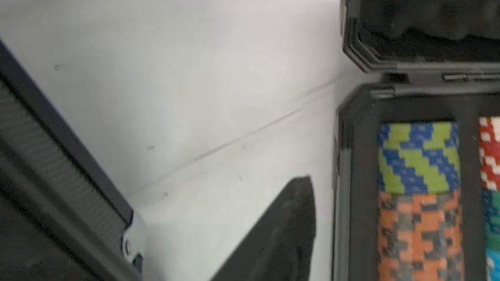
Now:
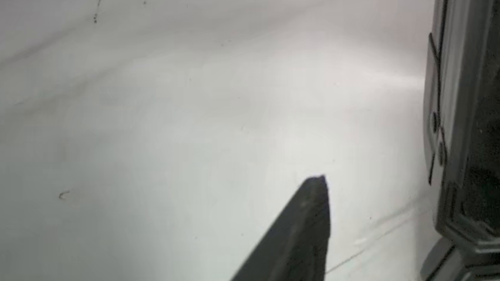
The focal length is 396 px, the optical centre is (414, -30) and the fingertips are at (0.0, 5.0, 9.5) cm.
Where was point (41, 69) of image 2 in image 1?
out of view
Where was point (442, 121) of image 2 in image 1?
out of view
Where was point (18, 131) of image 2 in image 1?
[21, 19]
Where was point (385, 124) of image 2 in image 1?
[313, 26]
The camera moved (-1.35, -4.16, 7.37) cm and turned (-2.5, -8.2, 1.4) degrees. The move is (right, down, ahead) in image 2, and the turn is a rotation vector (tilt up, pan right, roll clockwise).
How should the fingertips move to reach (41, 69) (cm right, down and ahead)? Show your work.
Match in image 1: out of view, so can't triangulate
Depth by eye ≈ 16.4 cm
Right of the camera ≈ -15.6 cm
Down from the camera ≈ 3.9 cm
Offset = (right, down, depth) - fingertips = (-15.6, 3.9, 16.4) - (0.0, 5.0, 9.5) = (-15.6, -1.1, 6.9) cm
Would the fingertips close on that exact spot? no
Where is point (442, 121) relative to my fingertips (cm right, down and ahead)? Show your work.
Match in image 1: out of view, so can't triangulate
Depth by eye ≈ 12.1 cm
Right of the camera ≈ 0.8 cm
Down from the camera ≈ 4.3 cm
Offset = (right, down, depth) - fingertips = (0.8, 4.3, 12.1) - (0.0, 5.0, 9.5) = (0.8, -0.7, 2.6) cm
Would the fingertips close on that exact spot? no
